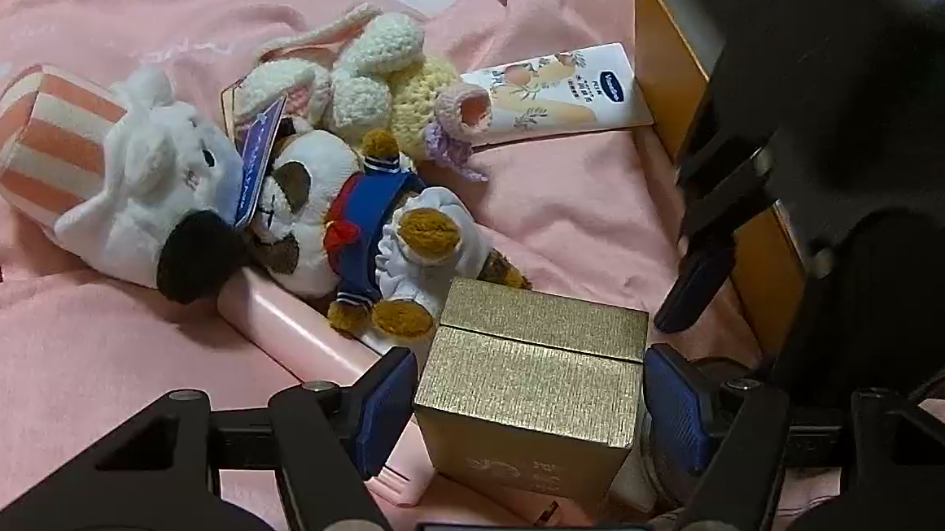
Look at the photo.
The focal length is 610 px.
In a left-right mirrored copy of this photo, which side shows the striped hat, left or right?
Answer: right
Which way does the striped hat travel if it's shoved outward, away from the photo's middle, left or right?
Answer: left
